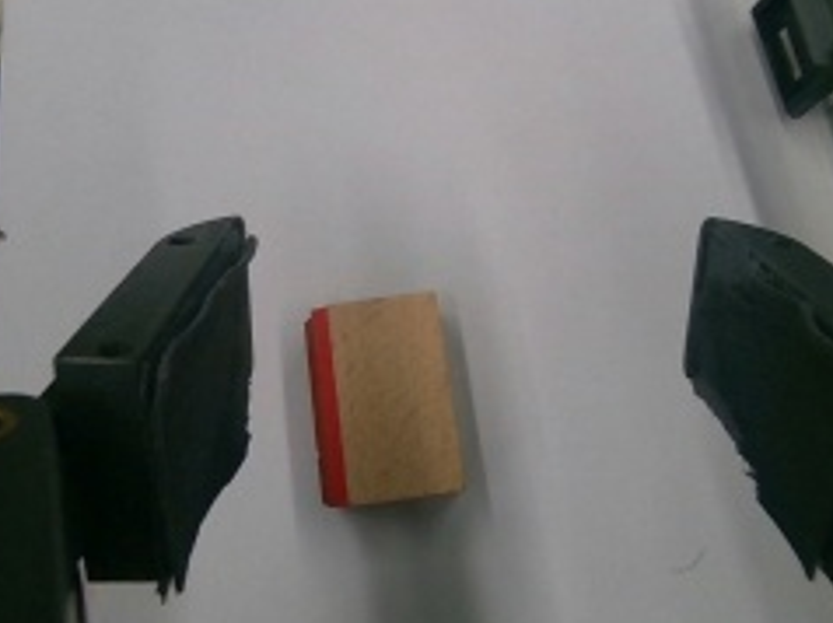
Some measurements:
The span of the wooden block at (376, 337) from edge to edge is 2.3 cm.
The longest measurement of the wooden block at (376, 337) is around 3.4 cm.
